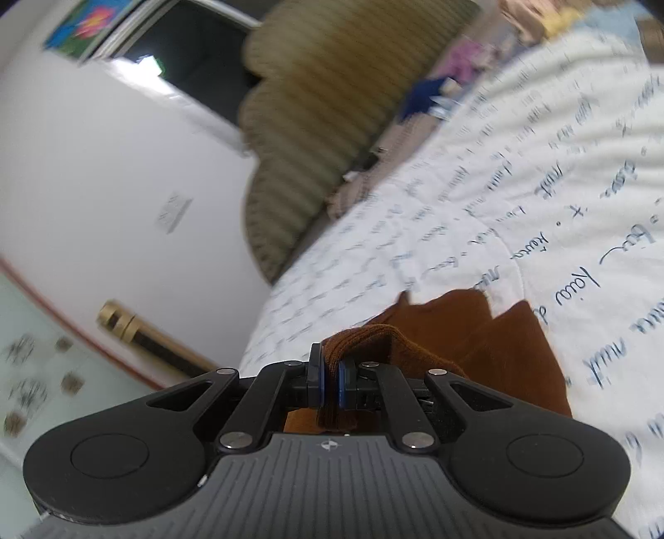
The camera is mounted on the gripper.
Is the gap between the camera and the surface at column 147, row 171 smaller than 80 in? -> yes
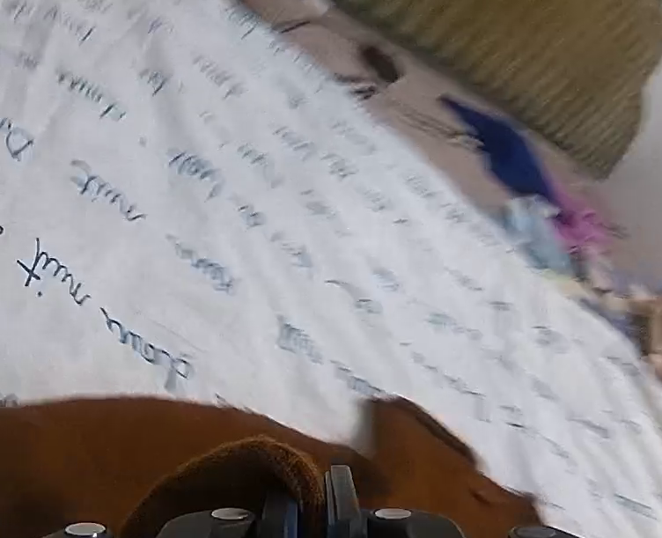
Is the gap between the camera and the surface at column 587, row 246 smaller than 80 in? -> yes
